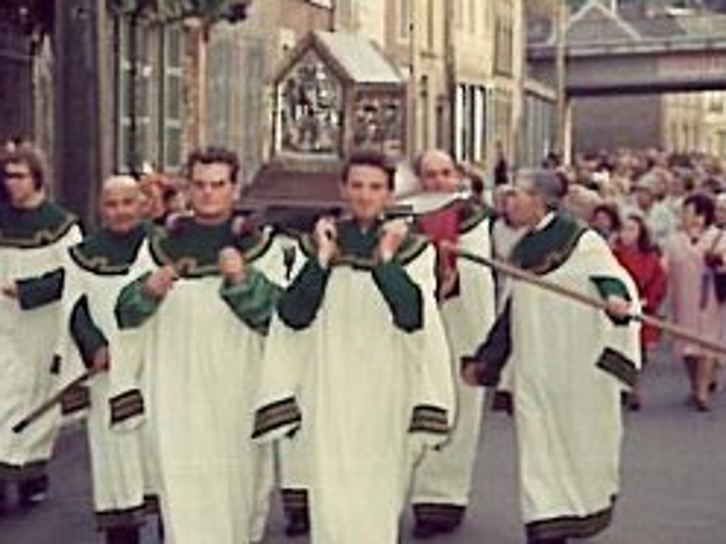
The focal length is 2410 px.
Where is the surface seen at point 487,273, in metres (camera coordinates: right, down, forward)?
(0.61, 0.01, 11.85)

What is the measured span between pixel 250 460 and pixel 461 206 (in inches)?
118

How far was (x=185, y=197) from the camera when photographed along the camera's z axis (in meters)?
10.2

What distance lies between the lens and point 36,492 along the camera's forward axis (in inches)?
480

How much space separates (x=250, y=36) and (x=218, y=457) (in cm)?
2482

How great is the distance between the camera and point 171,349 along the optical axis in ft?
30.4

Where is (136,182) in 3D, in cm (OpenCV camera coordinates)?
(-107, -42, 1131)

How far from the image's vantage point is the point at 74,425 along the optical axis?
1570 cm

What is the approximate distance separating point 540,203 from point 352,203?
258cm

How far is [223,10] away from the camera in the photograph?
70.5 ft

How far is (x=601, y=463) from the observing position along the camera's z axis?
1077 cm

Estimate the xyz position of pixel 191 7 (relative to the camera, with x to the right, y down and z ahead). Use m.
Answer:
(-1.45, -2.25, 20.48)

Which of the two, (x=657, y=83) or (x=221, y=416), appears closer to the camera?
(x=221, y=416)

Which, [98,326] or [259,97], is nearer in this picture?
[98,326]

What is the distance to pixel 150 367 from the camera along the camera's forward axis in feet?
30.6

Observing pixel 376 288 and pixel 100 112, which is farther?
pixel 100 112

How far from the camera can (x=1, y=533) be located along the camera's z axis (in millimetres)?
11166

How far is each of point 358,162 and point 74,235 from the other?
302 cm

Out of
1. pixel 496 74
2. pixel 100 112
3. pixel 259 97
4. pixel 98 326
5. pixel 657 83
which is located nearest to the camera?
pixel 98 326

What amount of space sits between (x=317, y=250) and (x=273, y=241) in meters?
1.35

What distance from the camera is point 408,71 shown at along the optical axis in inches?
1857

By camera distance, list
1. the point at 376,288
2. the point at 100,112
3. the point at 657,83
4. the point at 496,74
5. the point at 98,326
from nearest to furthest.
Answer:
the point at 376,288, the point at 98,326, the point at 100,112, the point at 496,74, the point at 657,83

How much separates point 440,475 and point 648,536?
39.5 inches
